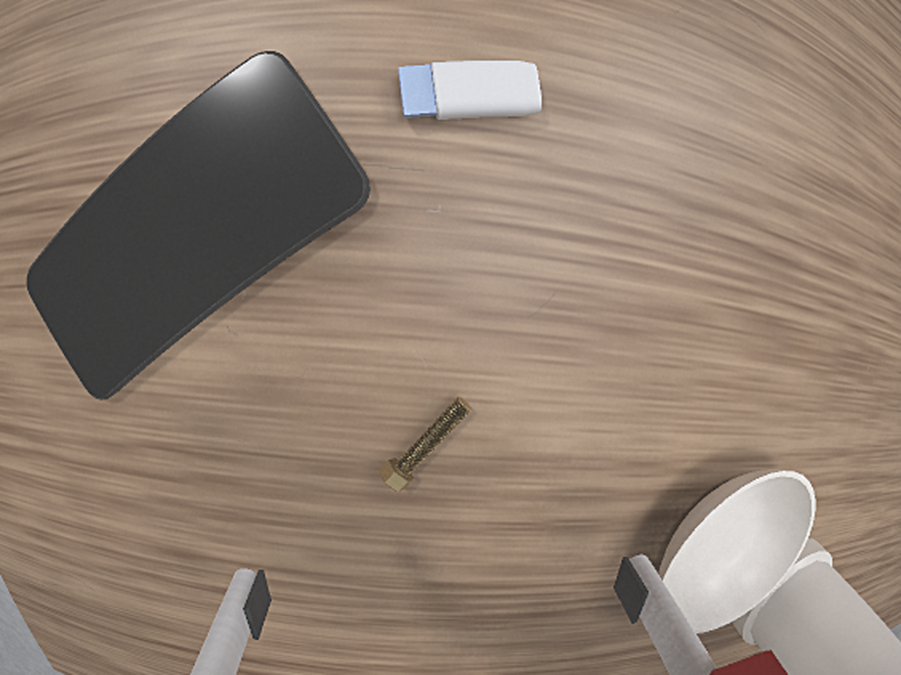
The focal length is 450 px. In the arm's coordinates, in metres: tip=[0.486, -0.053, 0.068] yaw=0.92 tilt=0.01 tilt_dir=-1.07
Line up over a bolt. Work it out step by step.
Bolt: pixel (422, 447)
Spot straight below the gripper: (432, 450)
Error right in the image: about -0.004 m
Error up in the image: about 0.002 m
Image right, in the arm's axes = (cos(yaw), sin(yaw)) = (cos(0.92), sin(0.92)) = (0.606, 0.796)
Image up, in the arm's axes = (-sin(yaw), cos(yaw)) = (-0.796, 0.606)
Move = error right * image right + error up * image up = -0.004 * (0.606, 0.796) + 0.002 * (-0.796, 0.606) = (-0.004, -0.002) m
New position = tip + move = (0.486, -0.053) + (-0.004, -0.002) = (0.482, -0.055) m
Length of the move = sqrt((-0.004)^2 + (-0.002)^2) = 0.004 m
Lined up already (within 0.02 m)? 0.004 < 0.02, so yes
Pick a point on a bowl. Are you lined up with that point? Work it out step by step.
Bowl: pixel (737, 546)
Spot straight below the gripper: (432, 450)
Error right in the image: about 0.190 m
Error up in the image: about -0.080 m
Image right, in the arm's axes = (cos(yaw), sin(yaw)) = (cos(0.92), sin(0.92)) = (0.606, 0.796)
Image up, in the arm's axes = (-sin(yaw), cos(yaw)) = (-0.796, 0.606)
Move = error right * image right + error up * image up = 0.190 * (0.606, 0.796) + (-0.080) * (-0.796, 0.606) = (0.179, 0.103) m
New position = tip + move = (0.486, -0.053) + (0.179, 0.103) = (0.665, 0.050) m
Length of the move = sqrt(0.179^2 + 0.103^2) = 0.207 m
Lined up (within 0.02 m)? 0.207 >= 0.02, so no
